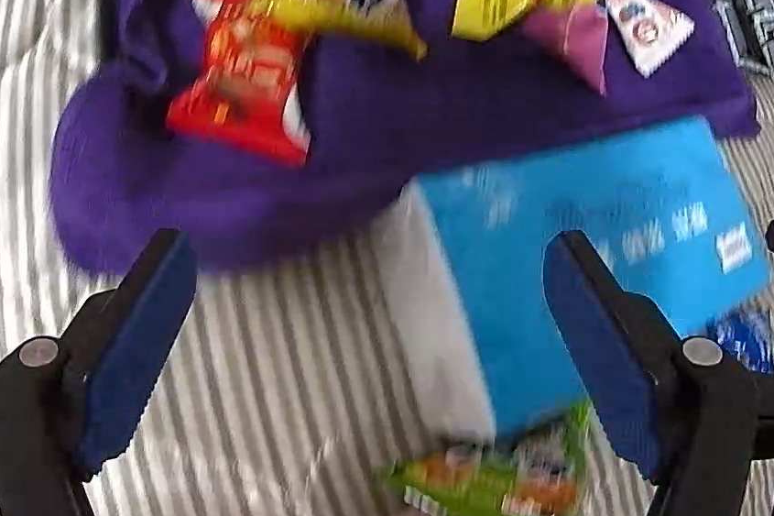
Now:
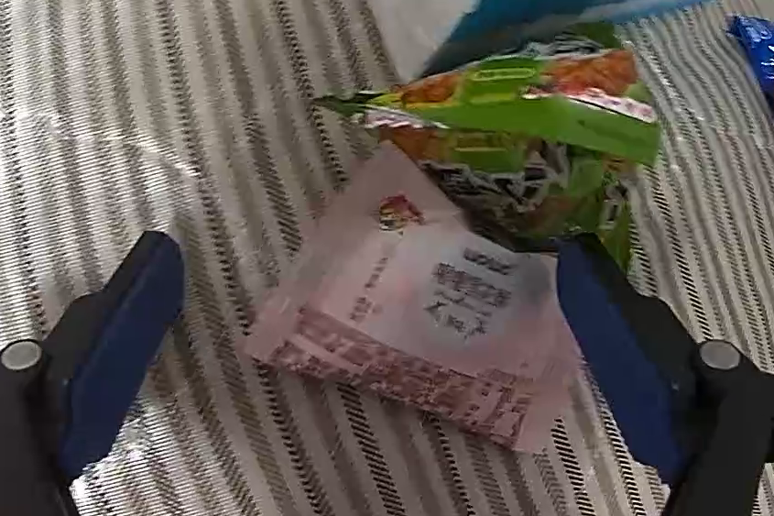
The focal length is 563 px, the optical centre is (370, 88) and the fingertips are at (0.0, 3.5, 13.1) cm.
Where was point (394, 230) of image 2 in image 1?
out of view
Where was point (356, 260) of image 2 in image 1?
out of view
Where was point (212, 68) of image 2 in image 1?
[291, 418]
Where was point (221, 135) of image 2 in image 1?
[299, 469]
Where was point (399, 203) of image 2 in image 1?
out of view
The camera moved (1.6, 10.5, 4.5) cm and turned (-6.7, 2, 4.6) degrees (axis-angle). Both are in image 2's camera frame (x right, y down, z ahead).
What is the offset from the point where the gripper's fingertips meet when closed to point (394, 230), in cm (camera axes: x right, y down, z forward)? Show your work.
In image 1: out of view, so can't triangulate
Depth by eye ≈ 11.5 cm
Right of the camera = (x − centre x) × depth ÷ focal length = (394 − 370) × 11.5 ÷ 563 = 0.5 cm
Down from the camera = (y − centre y) × depth ÷ focal length = (230 − 88) × 11.5 ÷ 563 = 2.9 cm
Offset = (right, down, depth) − fingertips = (0.5, 2.9, 11.5) − (0.0, 3.5, 13.1) = (0.5, -0.6, -1.6) cm
Between the fingers? yes
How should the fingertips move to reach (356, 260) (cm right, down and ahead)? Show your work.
In image 1: out of view, so can't triangulate
Depth by eye ≈ 11.3 cm
Right of the camera = (x − centre x) × depth ÷ focal length = (356 − 370) × 11.3 ÷ 563 = -0.3 cm
Down from the camera = (y − centre y) × depth ÷ focal length = (260 − 88) × 11.3 ÷ 563 = 3.5 cm
Offset = (right, down, depth) − fingertips = (-0.3, 3.5, 11.3) − (0.0, 3.5, 13.1) = (-0.3, 0.0, -1.8) cm
Between the fingers? yes
